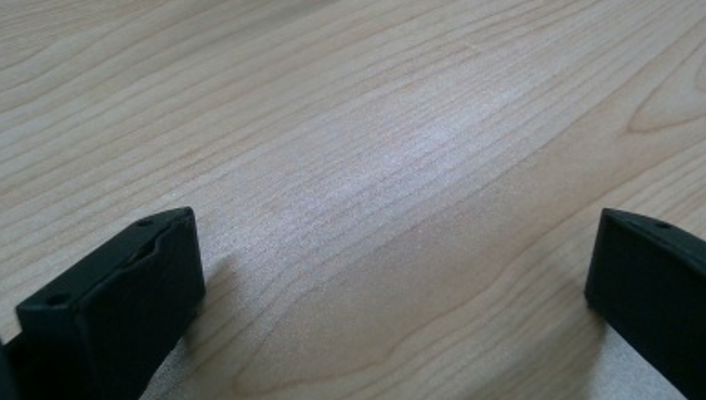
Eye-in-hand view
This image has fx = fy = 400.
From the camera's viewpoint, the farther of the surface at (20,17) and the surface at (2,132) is the surface at (20,17).
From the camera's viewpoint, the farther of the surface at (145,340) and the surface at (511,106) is the surface at (511,106).
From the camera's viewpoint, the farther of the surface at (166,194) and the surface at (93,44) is the surface at (93,44).
